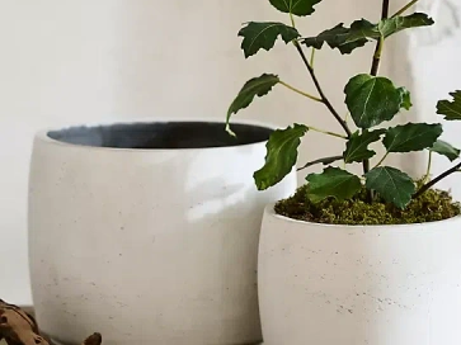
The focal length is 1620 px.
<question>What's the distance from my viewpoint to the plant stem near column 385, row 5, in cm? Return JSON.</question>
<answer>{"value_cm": 175.3}</answer>
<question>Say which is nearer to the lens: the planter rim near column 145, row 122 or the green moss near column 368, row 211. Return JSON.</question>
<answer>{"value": "green moss"}</answer>
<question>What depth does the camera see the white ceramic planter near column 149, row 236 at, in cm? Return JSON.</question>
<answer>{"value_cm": 182.3}</answer>
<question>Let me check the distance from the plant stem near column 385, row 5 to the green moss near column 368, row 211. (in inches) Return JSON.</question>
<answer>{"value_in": 8.8}</answer>
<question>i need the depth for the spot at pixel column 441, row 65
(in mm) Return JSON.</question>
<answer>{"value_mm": 2257}</answer>
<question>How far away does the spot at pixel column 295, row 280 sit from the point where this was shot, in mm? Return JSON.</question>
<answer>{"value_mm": 1731}</answer>
